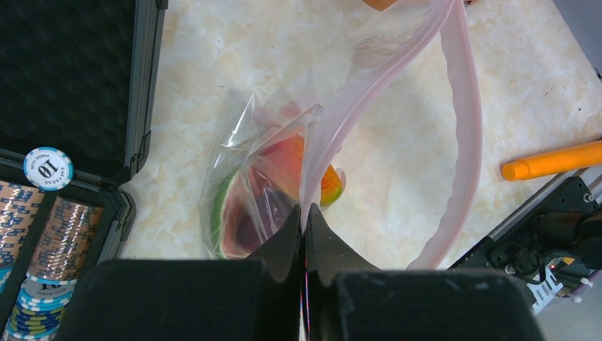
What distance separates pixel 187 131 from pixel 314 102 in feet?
0.525

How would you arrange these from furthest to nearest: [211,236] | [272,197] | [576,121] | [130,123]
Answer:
1. [576,121]
2. [211,236]
3. [272,197]
4. [130,123]

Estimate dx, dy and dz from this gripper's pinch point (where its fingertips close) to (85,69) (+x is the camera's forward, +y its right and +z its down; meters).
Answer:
(0.103, -0.184, -0.104)

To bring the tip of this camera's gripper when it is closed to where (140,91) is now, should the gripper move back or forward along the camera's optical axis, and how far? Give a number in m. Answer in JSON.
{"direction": "forward", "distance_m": 0.096}

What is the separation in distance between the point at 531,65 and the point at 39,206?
2.145 ft

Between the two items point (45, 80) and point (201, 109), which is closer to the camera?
point (45, 80)

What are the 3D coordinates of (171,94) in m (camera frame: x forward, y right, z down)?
(0.359, -0.158, -0.089)

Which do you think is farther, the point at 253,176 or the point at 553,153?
the point at 553,153

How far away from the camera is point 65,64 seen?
25.0cm

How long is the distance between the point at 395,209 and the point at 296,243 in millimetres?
332

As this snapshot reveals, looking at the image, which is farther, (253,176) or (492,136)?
(492,136)

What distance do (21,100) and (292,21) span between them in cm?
29.7

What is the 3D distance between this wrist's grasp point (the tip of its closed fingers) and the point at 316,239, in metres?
0.050

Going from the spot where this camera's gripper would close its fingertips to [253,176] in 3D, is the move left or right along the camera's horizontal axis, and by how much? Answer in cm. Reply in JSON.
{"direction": "left", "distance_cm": 5.9}

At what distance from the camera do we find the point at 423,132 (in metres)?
0.423

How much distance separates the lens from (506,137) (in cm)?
45.0

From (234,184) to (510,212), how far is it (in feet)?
1.285

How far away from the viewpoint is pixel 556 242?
0.397 metres

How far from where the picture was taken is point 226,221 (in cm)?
35.3

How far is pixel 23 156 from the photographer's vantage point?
0.274 m

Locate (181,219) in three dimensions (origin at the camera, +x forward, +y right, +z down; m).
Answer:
(0.351, -0.143, 0.056)

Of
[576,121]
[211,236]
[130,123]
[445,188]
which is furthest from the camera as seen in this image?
[576,121]

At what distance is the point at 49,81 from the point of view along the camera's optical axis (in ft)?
0.848

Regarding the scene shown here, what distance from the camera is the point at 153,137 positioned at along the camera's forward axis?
35.2cm

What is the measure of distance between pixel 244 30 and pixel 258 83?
0.070 meters

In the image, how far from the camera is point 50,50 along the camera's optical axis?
245 mm

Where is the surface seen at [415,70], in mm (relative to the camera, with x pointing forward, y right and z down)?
(428, 153, -140)
